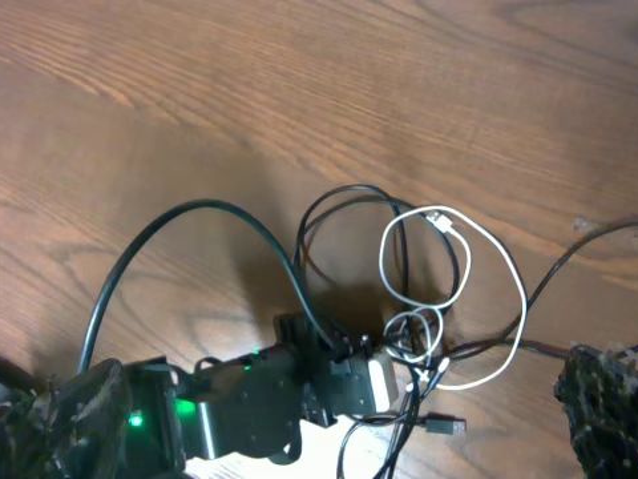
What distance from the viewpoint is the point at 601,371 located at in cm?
7.6

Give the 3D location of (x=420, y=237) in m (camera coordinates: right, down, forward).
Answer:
(0.113, -0.002, 0.475)

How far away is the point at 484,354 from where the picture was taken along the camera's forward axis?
445 millimetres

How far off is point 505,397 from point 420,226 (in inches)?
7.76

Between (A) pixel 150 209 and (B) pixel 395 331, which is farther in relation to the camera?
(A) pixel 150 209

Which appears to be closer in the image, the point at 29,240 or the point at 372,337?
the point at 372,337

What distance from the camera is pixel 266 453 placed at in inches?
11.50

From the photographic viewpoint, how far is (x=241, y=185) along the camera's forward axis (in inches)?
21.11

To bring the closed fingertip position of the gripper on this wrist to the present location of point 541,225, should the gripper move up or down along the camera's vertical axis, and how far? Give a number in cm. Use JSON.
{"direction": "up", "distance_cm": 4.9}

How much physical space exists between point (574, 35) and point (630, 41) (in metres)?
0.055

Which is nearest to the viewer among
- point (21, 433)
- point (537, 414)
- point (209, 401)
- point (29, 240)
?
point (21, 433)

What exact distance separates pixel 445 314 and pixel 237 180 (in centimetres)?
29.4

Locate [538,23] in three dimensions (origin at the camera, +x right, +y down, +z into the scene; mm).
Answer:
(246, -241, 469)

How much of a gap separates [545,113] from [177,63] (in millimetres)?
463

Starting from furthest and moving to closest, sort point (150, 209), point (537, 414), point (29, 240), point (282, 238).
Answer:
1. point (29, 240)
2. point (150, 209)
3. point (282, 238)
4. point (537, 414)

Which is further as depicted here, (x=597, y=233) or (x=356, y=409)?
(x=597, y=233)

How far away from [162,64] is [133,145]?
0.117 meters

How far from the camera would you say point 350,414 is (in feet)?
1.177

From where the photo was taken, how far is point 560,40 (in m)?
0.462

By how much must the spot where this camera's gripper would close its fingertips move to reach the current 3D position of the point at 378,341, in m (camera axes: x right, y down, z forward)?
(0.062, 0.076, 0.374)

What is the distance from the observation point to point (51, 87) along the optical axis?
62.9 cm

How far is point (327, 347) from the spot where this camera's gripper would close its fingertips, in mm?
294

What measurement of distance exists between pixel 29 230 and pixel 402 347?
0.527 metres

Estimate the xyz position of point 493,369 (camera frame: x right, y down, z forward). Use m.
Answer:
(0.182, 0.135, 0.442)

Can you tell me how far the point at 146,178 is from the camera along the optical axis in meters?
0.571

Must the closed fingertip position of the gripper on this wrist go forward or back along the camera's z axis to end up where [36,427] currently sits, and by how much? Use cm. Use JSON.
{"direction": "back", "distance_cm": 2.2}

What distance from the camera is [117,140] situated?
589 mm
